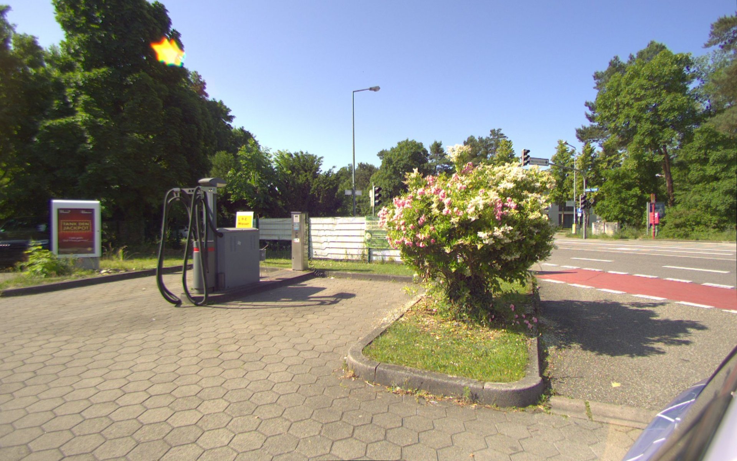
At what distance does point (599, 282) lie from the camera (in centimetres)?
873

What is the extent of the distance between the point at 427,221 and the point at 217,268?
413 cm

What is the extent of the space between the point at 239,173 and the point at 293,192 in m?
2.91

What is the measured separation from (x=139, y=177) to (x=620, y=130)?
38.7 m

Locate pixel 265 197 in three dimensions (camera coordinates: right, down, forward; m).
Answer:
(-4.59, -1.29, 17.85)

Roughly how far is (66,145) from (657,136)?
1537 inches

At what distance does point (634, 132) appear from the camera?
34159mm

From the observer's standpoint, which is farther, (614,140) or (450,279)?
(614,140)

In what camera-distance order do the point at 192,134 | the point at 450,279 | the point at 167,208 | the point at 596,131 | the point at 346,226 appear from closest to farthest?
the point at 450,279
the point at 167,208
the point at 346,226
the point at 192,134
the point at 596,131

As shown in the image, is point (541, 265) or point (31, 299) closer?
point (31, 299)

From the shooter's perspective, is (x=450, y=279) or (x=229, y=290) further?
(x=229, y=290)

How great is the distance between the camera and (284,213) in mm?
18797

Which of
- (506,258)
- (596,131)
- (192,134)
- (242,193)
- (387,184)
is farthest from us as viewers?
(387,184)

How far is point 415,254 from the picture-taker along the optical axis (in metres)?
5.40

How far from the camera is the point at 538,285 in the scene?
27.6 ft

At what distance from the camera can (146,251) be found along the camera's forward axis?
576 inches

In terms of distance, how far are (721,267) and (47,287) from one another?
1576cm

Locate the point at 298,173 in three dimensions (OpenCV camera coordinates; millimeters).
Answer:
(-3251, -2543, 19104)

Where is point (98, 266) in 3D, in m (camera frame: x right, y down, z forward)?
(-6.88, 1.01, 9.89)

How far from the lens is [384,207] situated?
5.57 metres

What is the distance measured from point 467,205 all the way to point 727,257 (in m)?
12.5

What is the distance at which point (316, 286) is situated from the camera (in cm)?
812

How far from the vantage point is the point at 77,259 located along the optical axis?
375 inches
